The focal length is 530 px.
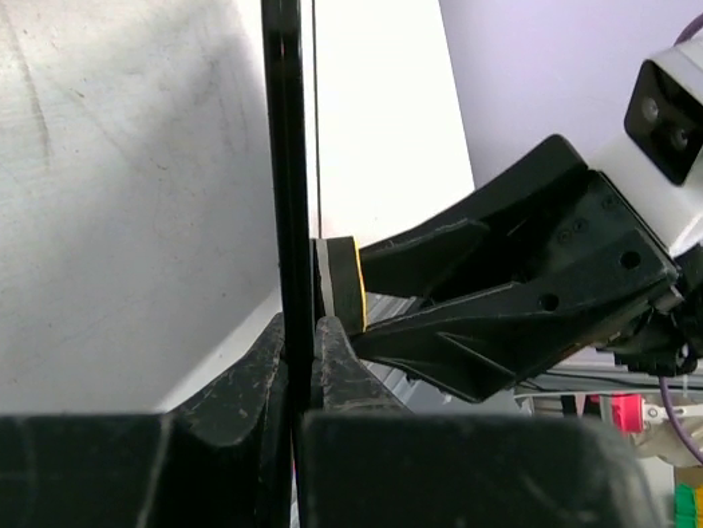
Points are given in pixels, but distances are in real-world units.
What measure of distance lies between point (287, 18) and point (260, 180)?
29.9 centimetres

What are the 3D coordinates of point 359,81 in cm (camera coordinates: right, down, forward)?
(0.7, -17.5, 50.5)

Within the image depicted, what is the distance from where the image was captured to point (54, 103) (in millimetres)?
244

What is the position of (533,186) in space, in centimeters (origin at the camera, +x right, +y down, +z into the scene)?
(7.9, -3.4, 23.2)

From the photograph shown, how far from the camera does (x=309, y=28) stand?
0.44 metres

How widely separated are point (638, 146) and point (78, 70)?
26.6cm

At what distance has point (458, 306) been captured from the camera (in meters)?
0.21

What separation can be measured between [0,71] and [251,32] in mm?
188

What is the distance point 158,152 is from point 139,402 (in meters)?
0.14

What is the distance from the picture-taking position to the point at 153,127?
293 mm

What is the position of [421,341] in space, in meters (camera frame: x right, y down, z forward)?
(0.028, 0.031, 0.214)

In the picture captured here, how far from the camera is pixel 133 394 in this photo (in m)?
0.27

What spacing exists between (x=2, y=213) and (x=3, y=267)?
2.3cm

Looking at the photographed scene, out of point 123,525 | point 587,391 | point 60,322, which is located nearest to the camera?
point 123,525

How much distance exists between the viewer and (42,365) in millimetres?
231

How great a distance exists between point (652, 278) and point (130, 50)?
0.28 m

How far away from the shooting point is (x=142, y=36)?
29.0 cm

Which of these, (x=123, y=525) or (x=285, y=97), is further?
(x=285, y=97)

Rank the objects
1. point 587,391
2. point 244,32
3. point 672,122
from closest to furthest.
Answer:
1. point 672,122
2. point 244,32
3. point 587,391

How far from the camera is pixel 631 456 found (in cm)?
3.5

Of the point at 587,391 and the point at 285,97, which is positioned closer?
the point at 285,97

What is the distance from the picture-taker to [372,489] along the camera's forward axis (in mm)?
32

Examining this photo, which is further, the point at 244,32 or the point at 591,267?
the point at 244,32
